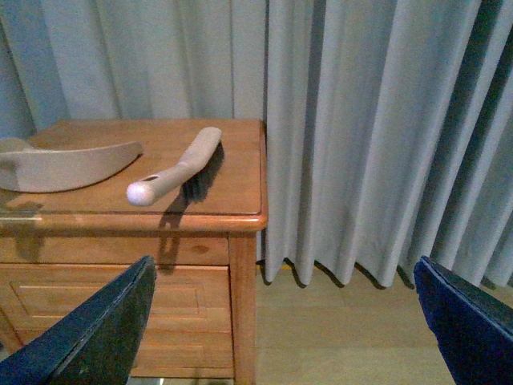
the brush at <178, 172> along-axis offset from the gripper tips: 26.1 cm
side shift to align with the brush at <178, 172>: left: 10.0 cm
